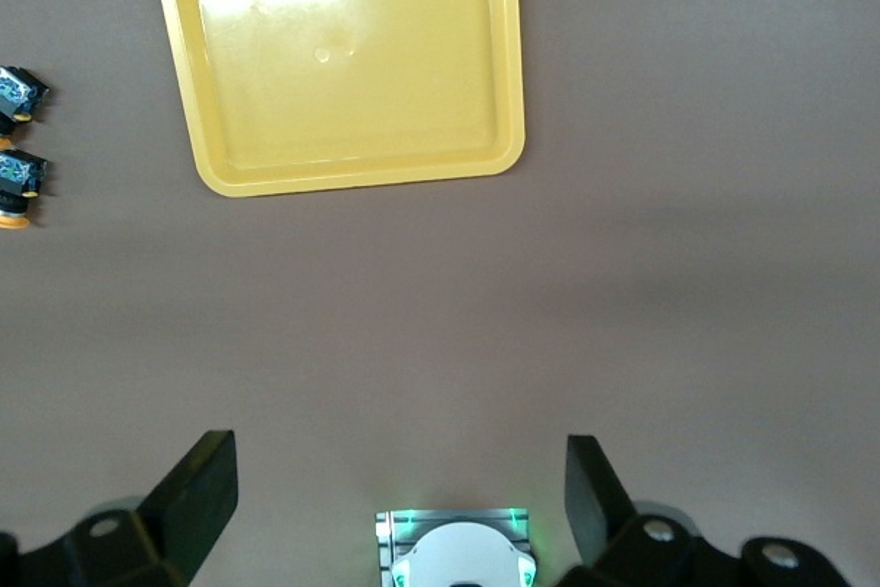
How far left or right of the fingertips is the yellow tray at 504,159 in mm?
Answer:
right 77
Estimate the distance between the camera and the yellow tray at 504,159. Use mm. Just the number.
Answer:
573
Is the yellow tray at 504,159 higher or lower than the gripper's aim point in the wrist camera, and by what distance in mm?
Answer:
up 94
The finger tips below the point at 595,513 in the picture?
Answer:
no
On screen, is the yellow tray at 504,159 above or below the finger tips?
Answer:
above
